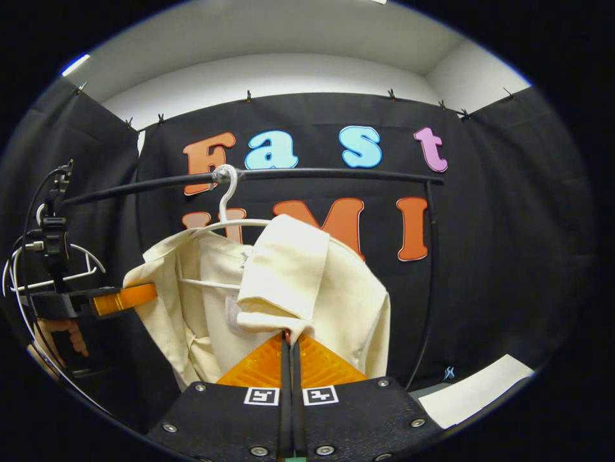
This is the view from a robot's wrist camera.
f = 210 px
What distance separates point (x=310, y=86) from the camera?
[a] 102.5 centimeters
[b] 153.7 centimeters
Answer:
[a]
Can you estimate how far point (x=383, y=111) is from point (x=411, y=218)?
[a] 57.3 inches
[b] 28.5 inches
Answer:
[b]
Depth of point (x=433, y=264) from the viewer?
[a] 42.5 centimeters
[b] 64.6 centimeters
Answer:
[a]
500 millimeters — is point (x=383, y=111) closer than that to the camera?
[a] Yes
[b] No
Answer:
[b]
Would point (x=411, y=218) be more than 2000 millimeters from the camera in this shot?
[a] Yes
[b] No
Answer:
[b]
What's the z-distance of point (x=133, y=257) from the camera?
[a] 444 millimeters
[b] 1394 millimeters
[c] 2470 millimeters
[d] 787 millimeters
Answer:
[d]
